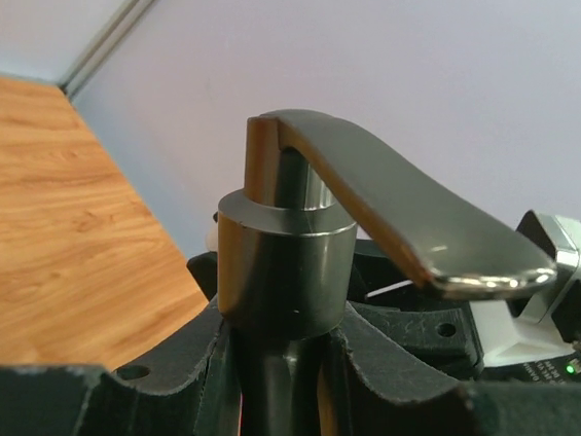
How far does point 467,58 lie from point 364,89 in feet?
0.508

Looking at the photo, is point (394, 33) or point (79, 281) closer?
point (79, 281)

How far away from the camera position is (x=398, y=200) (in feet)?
0.205

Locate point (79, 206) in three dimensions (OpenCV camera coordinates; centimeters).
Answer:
(-30.4, -1.7, 63.4)

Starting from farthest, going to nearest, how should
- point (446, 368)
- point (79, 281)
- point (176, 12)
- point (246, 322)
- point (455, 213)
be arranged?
point (176, 12) > point (79, 281) > point (446, 368) > point (246, 322) > point (455, 213)

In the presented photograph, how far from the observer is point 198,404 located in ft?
0.203

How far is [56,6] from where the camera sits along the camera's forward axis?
0.675m

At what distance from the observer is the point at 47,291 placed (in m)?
0.494

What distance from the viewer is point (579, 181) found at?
2.120 ft

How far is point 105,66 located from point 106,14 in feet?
0.310

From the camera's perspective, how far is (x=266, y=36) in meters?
0.739

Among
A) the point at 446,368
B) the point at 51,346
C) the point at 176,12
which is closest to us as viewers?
the point at 446,368

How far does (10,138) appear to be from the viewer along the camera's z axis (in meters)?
0.608

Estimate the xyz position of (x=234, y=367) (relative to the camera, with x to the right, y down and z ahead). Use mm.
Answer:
(-12, 34, 98)

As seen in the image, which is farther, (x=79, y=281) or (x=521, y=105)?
(x=521, y=105)

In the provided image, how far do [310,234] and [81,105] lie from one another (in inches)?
34.84

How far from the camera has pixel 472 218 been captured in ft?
0.202

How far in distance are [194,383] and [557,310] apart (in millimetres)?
175

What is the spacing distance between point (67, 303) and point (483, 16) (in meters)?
0.679

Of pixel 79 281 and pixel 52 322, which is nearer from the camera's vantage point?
pixel 52 322

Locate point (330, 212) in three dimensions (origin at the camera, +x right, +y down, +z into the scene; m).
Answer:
(0.008, -0.001, 0.090)

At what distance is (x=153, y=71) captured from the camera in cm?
80.2

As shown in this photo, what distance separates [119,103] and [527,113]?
687 millimetres
